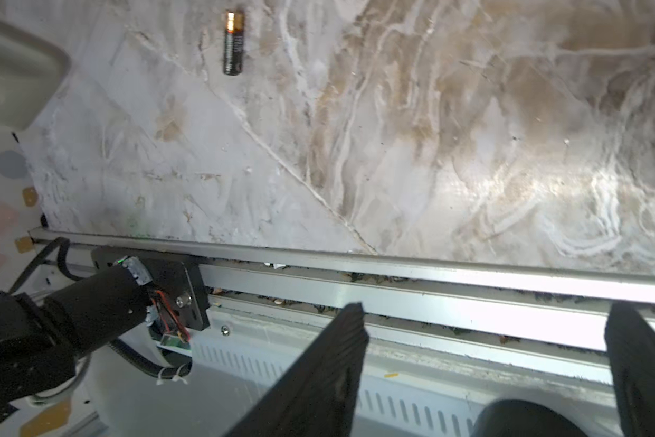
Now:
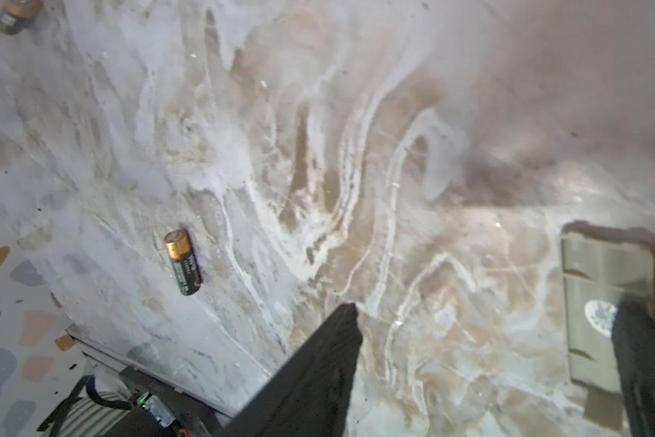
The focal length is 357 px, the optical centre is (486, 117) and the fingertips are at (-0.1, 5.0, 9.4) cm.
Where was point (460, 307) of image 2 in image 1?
out of view
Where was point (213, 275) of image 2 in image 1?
[256, 56]
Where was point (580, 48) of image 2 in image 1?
out of view
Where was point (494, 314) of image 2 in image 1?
out of view
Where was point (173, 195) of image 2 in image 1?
out of view
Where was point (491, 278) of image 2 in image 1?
out of view
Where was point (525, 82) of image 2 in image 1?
out of view
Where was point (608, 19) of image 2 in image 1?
out of view
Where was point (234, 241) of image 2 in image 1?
[291, 4]
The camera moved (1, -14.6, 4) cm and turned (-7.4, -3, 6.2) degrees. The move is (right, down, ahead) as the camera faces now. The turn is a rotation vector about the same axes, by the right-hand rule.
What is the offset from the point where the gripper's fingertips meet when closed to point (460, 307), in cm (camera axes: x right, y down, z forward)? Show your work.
Match in image 1: out of view, so can't triangulate
Depth by eye ~ 12.8 cm
Right of the camera ~ -0.9 cm
Down from the camera ~ 6.4 cm
From the fingertips = (right, down, depth) - fingertips = (-0.9, 6.4, 12.8) - (-0.1, 5.0, 9.4) = (-0.8, 1.4, 3.4) cm
Would the fingertips close on that exact spot? no
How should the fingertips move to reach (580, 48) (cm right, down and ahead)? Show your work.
Match in image 1: out of view, so can't triangulate
Depth by eye ~ 7.9 cm
Right of the camera = (x - centre x) * depth / focal length = (580 - 486) * 7.9 / 357 = 2.1 cm
Down from the camera = (y - centre y) * depth / focal length = (48 - 117) * 7.9 / 357 = -1.5 cm
From the fingertips = (right, down, depth) - fingertips = (2.1, -1.5, 7.9) - (-0.1, 5.0, 9.4) = (2.2, -6.5, -1.5) cm
Would the fingertips close on that exact spot? no
